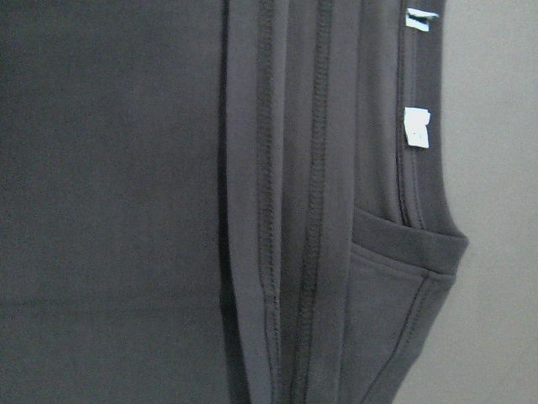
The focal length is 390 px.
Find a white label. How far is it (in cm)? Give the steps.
Pixel: (415, 117)
Edges: (415, 146), (417, 107)
Span in pixels = √((417 - 415)² + (146 - 107)²) = 39 px
Real span ≈ 1.9 cm
Distance from the camera = focal length · real span / span in pixels = 390 · 1.9 / 39 = 19.0 cm
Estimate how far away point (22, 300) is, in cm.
16.4
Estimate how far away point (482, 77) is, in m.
0.199
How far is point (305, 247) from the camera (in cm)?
18.1
